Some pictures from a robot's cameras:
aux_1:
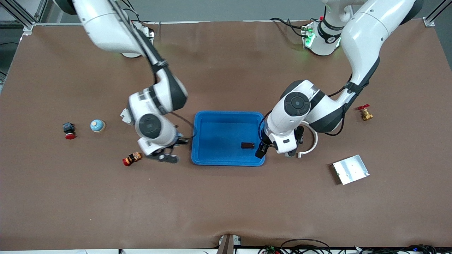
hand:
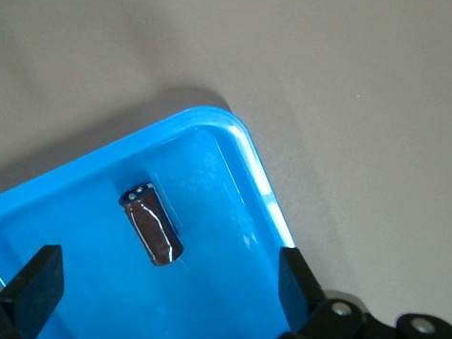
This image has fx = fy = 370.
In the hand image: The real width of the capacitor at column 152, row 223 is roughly 1.0 in.
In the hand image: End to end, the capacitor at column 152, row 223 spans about 2.6 in.
